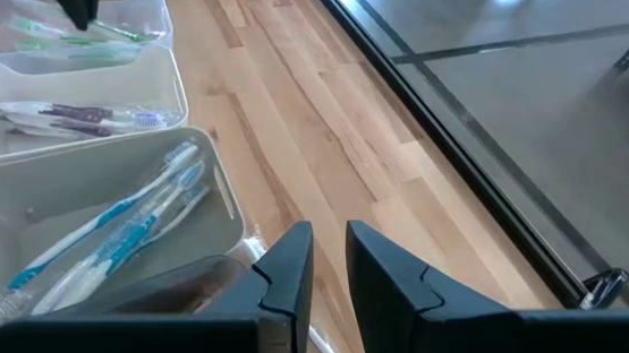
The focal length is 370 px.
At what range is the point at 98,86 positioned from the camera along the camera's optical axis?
410 millimetres

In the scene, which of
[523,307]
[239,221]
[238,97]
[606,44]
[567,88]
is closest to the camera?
[239,221]

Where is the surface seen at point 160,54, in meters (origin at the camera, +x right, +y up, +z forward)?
(-0.174, 0.137, 0.410)

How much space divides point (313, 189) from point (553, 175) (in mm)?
1751

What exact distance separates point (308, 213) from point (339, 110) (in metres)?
0.175

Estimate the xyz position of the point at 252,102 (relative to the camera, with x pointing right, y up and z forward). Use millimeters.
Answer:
(-84, 99, 494)

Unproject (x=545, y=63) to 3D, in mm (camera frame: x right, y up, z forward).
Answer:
(1447, 706, 2350)

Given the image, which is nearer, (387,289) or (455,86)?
(387,289)

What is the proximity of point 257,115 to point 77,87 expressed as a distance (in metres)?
0.207

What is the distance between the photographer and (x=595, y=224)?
5.360 ft

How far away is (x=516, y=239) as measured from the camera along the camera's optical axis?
1.397ft

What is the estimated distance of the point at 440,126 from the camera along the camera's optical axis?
19.90 inches

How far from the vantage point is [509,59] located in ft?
7.610

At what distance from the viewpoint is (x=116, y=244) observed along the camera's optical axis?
303 mm

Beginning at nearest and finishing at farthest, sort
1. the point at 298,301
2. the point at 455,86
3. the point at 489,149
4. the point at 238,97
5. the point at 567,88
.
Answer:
the point at 298,301 < the point at 238,97 < the point at 489,149 < the point at 455,86 < the point at 567,88

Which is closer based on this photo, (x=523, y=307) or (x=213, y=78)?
(x=523, y=307)

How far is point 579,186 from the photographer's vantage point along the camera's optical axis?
1756mm

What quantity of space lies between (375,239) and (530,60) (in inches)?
107.47

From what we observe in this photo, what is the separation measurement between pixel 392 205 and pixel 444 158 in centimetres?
11.4

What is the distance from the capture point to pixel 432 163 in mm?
483

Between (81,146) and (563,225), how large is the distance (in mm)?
1818

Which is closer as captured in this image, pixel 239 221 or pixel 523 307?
pixel 239 221

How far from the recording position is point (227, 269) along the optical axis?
0.919 ft
